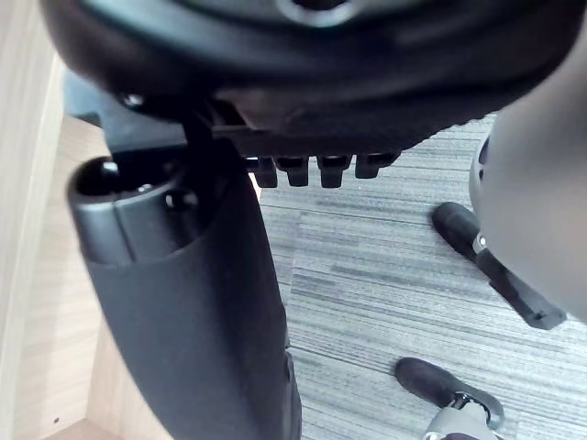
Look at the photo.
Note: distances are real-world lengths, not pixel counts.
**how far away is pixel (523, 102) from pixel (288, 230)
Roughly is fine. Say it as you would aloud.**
fifty-five centimetres

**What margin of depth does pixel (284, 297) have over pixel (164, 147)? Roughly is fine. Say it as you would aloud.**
sixty-one centimetres

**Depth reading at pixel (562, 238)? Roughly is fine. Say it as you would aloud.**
fifteen centimetres

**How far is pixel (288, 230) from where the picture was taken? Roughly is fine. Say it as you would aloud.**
sixty-seven centimetres

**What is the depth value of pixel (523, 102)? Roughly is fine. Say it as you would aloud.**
fifteen centimetres

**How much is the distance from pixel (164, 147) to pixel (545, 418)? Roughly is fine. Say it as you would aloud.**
seventy-five centimetres

